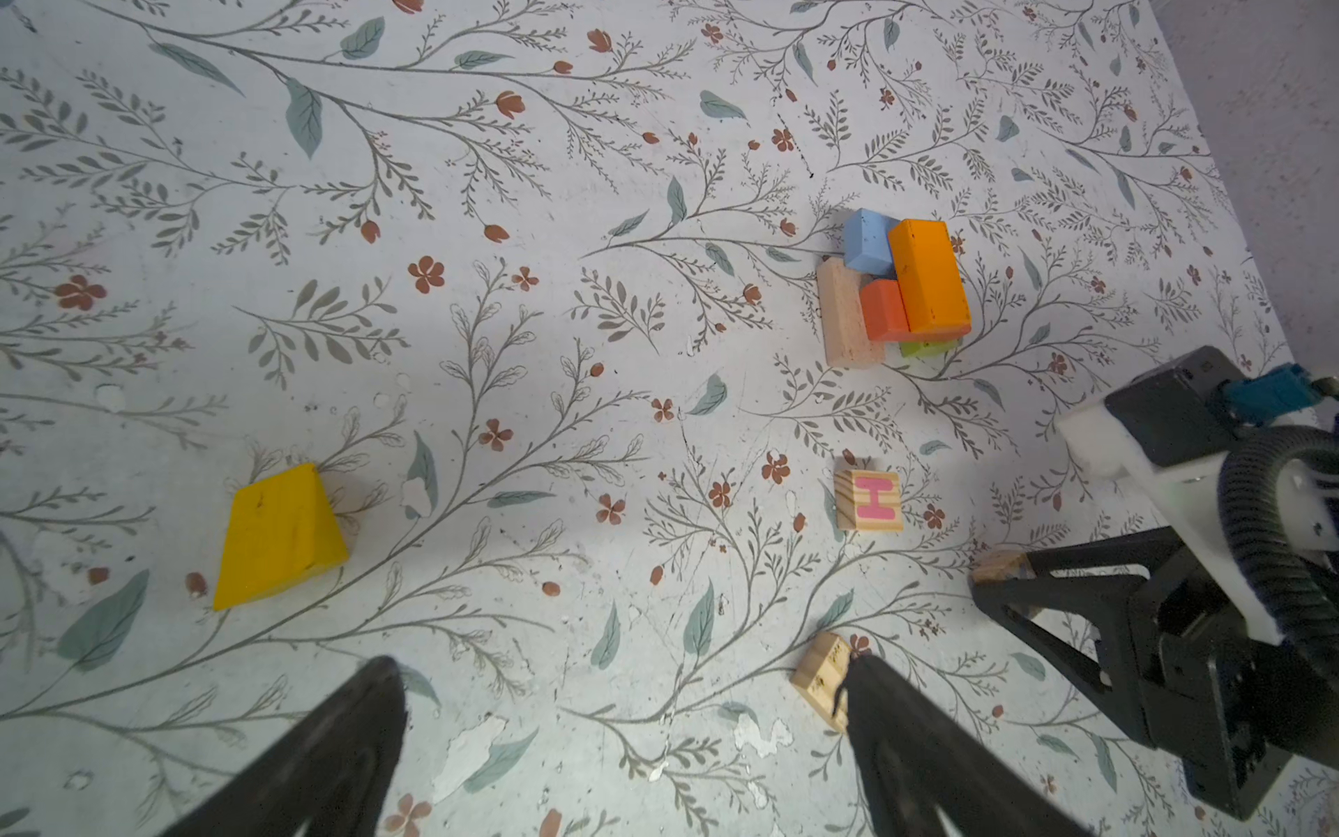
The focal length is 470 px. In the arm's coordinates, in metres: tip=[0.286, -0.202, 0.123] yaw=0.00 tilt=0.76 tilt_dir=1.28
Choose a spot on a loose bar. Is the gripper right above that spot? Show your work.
Loose bar: pixel (821, 677)
Going straight down, the gripper lands at: (555, 608)
Gap right in the picture ≈ 0.123 m
Gap up in the picture ≈ -0.032 m
Picture right, in the arm's axes = (cos(yaw), sin(yaw)) = (cos(0.00), sin(0.00)) = (1.000, 0.000)
Picture up, in the arm's axes = (-sin(yaw), cos(yaw)) = (0.000, 1.000)
Move = gap right × picture right + gap up × picture up = 0.123 × (1.000, 0.000) + (-0.032) × (0.000, 1.000) = (0.123, -0.032) m
Target = tip + move = (0.286, -0.202) + (0.123, -0.032) = (0.409, -0.234) m
Distance to move = √(0.123² + (-0.032)²) = 0.127 m
Lined up (within 0.02 m)? 0.127 ≥ 0.02, so no
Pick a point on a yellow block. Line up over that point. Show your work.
Yellow block: pixel (280, 536)
Going straight down, the gripper lands at: (555, 608)
Gap right in the picture ≈ -0.099 m
Gap up in the picture ≈ 0.029 m
Picture right, in the arm's axes = (cos(yaw), sin(yaw)) = (cos(0.00), sin(0.00)) = (1.000, 0.000)
Picture up, in the arm's axes = (-sin(yaw), cos(yaw)) = (0.000, 1.000)
Move = gap right × picture right + gap up × picture up = -0.099 × (1.000, 0.000) + 0.029 × (0.000, 1.000) = (-0.099, 0.029) m
Target = tip + move = (0.286, -0.202) + (-0.099, 0.029) = (0.187, -0.173) m
Distance to move = √((-0.099)² + 0.029²) = 0.103 m
Lined up before moving (within 0.02 m)? 0.103 ≥ 0.02, so no
